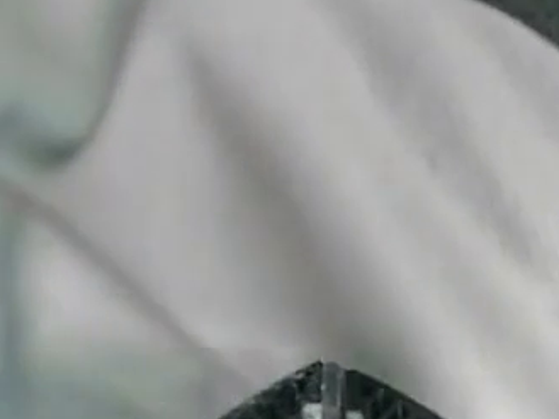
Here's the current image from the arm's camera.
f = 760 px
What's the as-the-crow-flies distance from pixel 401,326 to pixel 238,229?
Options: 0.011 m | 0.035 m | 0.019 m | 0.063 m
0.035 m
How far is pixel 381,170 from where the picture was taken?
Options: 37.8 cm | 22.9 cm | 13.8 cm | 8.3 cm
13.8 cm
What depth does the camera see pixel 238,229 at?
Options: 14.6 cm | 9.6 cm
14.6 cm
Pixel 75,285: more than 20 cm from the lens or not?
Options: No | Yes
No
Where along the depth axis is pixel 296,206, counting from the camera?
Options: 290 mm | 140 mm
140 mm
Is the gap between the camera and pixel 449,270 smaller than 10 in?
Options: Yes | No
Yes
